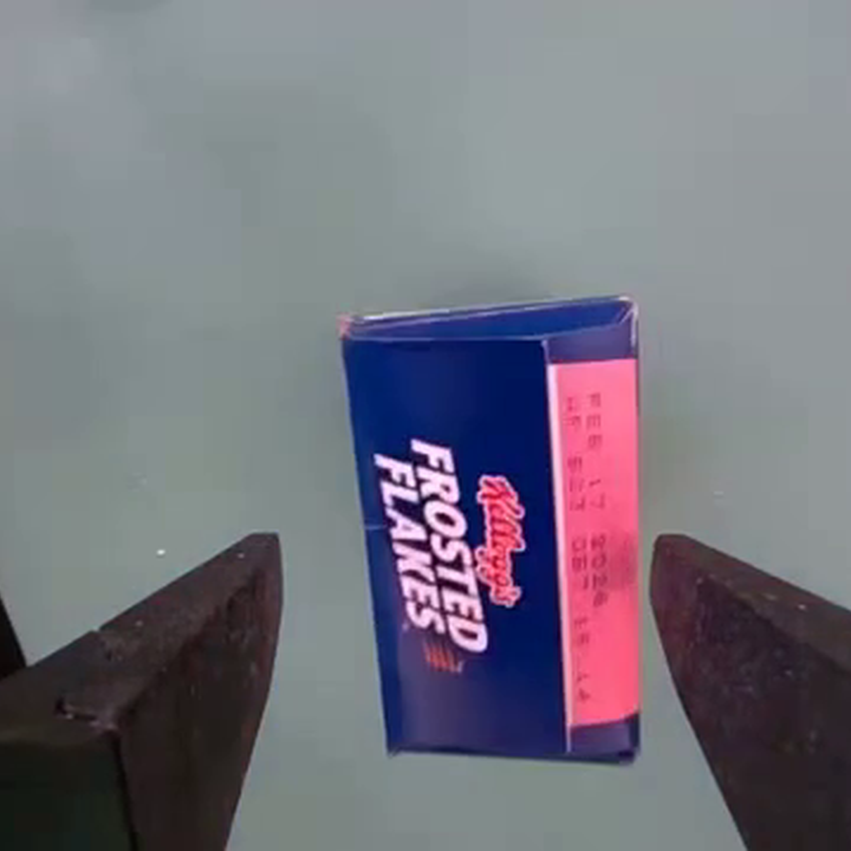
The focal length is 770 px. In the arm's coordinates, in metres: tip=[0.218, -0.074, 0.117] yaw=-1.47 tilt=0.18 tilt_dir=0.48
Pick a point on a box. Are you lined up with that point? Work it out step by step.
Box: at (495, 388)
Spot straight below the gripper: (469, 562)
Error right in the image ≈ 0.004 m
Error up in the image ≈ 0.026 m
Image right, in the arm's axes = (cos(yaw), sin(yaw)) = (cos(-1.47), sin(-1.47)) = (0.101, -0.995)
Image up, in the arm's axes = (-sin(yaw), cos(yaw)) = (0.995, 0.101)
Move = error right * image right + error up * image up = 0.004 * (0.101, -0.995) + 0.026 * (0.995, 0.101) = (0.026, -0.001) m
New position = tip + move = (0.218, -0.074) + (0.026, -0.001) = (0.244, -0.075) m
Distance to move = sqrt(0.026^2 + (-0.001)^2) = 0.026 m
Lined up (within 0.02 m)? 0.026 >= 0.02, so no
